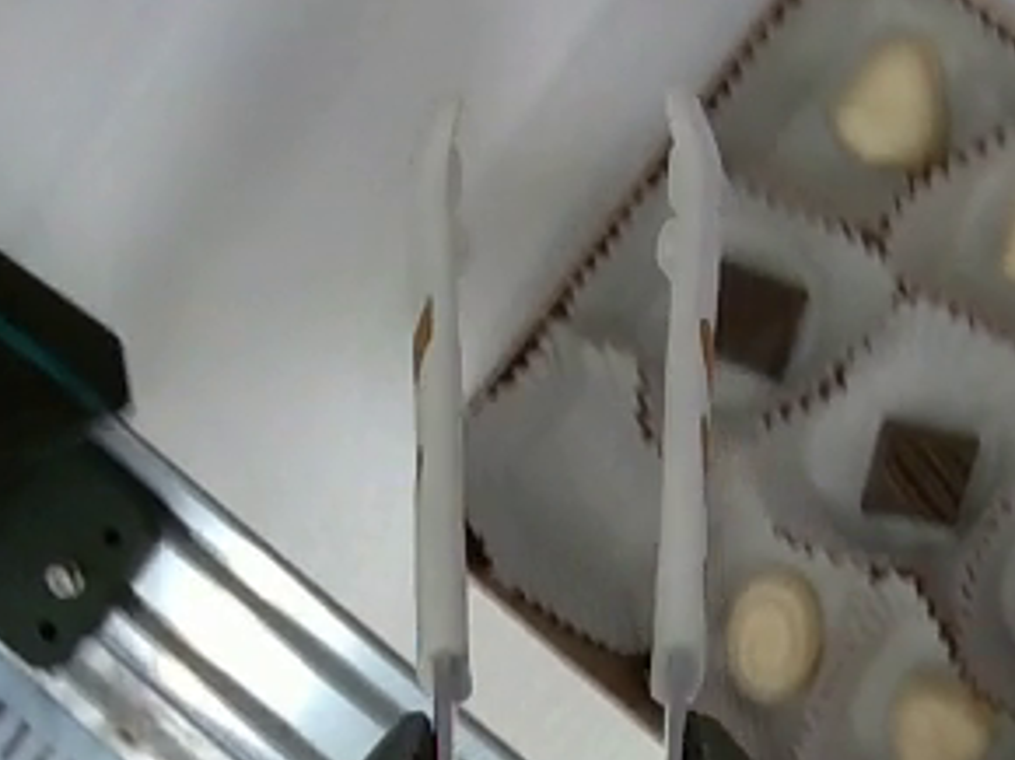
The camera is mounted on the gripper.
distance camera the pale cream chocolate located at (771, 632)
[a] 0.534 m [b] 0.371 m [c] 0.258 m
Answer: b
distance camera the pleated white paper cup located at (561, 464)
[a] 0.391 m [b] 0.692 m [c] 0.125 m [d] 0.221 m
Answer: a
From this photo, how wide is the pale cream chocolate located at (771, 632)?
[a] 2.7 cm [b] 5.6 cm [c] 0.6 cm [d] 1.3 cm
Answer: a
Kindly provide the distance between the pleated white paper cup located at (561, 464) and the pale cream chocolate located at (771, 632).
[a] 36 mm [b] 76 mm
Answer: b
